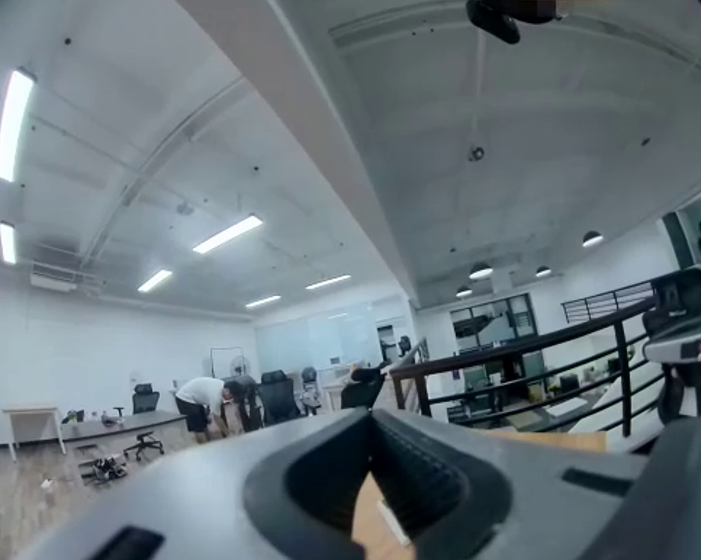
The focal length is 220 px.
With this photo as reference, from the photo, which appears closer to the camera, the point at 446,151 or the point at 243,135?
the point at 243,135

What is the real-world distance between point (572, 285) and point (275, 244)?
9.168 metres

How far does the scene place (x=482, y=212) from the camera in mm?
4182

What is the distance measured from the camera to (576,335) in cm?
98.9

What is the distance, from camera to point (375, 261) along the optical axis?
20.249 feet

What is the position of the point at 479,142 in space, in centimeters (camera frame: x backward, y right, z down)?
(-260.3, 180.7, -204.0)

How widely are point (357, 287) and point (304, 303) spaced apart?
1.583 metres

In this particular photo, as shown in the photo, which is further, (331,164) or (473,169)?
(473,169)

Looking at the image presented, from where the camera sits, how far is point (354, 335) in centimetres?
565.4

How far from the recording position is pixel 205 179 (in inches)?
102.44

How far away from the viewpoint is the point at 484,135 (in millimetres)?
2469

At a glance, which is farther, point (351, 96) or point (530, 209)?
point (530, 209)

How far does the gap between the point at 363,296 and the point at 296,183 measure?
3604 mm

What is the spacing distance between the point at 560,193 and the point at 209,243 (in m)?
6.565

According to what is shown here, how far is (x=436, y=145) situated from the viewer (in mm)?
2675

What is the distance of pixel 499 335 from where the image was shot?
18.172 feet

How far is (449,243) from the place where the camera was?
5.250m

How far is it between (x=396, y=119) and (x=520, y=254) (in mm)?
6146

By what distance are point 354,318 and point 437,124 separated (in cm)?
469.5

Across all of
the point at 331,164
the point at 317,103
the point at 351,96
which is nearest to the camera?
the point at 317,103

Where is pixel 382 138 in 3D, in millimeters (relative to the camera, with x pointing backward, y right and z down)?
(-2536, 371, -1811)

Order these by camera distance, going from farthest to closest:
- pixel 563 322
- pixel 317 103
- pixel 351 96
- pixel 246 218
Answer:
pixel 563 322 > pixel 246 218 > pixel 351 96 > pixel 317 103

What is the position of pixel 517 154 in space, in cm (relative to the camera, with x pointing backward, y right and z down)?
(-271.9, 261.4, -210.6)
